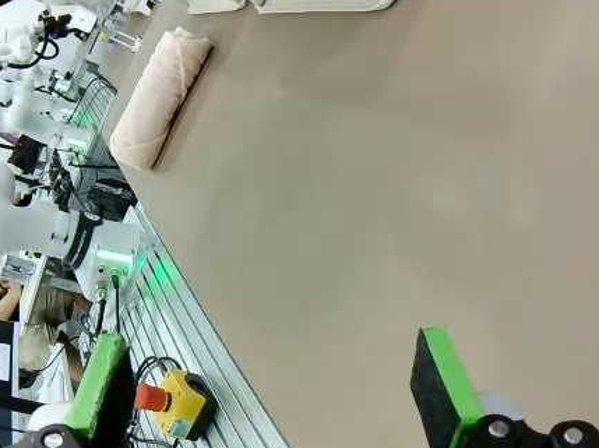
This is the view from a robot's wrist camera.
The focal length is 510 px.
Would the towel go between two walls 10 cm apart? Yes or no?
Answer: Yes.
